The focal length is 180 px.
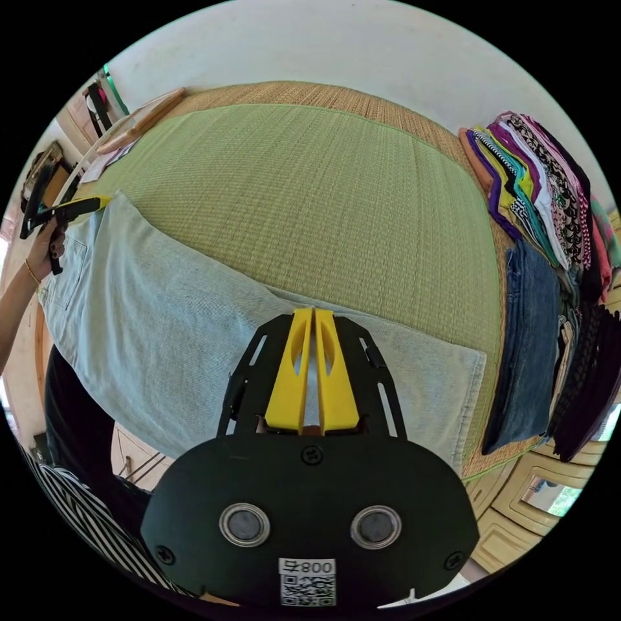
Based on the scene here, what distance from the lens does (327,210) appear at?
242mm

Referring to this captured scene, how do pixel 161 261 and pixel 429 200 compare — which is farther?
pixel 429 200

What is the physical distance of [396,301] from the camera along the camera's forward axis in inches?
9.19

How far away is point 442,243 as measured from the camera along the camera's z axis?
0.832 ft

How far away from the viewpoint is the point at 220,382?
0.644ft

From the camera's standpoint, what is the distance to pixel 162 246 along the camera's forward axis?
0.204 meters

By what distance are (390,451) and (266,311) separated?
7.38 inches

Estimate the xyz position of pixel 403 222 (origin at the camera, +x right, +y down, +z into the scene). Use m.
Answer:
(0.151, -0.151, 0.251)

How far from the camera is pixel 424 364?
0.704 ft

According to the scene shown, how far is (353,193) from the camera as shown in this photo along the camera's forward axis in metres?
0.250

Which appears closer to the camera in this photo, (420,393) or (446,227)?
(420,393)

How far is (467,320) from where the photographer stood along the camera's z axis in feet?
0.784

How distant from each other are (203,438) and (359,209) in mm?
399

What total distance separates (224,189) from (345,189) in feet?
0.654

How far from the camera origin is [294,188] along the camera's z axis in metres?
0.242

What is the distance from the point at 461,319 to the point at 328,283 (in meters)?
0.232

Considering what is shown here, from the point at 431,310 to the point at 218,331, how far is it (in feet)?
0.977

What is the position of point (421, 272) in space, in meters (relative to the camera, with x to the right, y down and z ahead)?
(0.169, -0.066, 0.242)

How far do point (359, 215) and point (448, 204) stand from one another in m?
0.230

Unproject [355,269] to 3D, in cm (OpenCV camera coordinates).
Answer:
(6.0, -6.2, 23.4)
